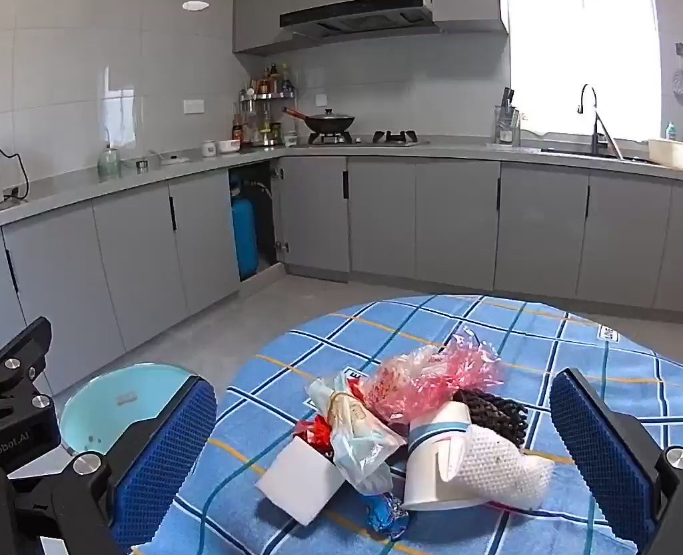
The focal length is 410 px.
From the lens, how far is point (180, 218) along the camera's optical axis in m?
1.761

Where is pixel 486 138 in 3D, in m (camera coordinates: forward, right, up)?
(2.284, 0.867, 0.839)

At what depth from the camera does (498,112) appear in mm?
2183

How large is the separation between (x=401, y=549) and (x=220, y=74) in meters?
2.845

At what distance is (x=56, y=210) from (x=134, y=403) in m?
1.025

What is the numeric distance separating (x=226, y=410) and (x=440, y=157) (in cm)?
173.6

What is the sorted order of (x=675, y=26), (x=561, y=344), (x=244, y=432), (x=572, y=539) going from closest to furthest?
(x=572, y=539) → (x=244, y=432) → (x=561, y=344) → (x=675, y=26)

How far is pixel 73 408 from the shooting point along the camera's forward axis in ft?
1.556

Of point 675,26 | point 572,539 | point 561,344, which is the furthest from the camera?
point 675,26

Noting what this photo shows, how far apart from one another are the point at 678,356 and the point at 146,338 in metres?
2.364

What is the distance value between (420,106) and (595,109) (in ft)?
3.575

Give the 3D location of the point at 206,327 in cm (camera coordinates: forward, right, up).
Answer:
(196.6, -67.1, -25.0)

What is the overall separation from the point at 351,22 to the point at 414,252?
1.480m

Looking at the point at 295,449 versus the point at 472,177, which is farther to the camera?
the point at 472,177

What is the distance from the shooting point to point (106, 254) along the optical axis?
1.433m

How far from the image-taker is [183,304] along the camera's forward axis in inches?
73.16

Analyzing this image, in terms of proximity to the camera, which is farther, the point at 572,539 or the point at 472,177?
the point at 472,177

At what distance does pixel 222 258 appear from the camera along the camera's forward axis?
6.773 ft

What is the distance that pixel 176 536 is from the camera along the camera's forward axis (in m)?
0.298

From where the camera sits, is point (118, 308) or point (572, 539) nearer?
point (572, 539)

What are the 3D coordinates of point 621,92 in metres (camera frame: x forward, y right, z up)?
(1.810, 1.612, 1.073)

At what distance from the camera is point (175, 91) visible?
218.1cm

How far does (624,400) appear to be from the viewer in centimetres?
39.5
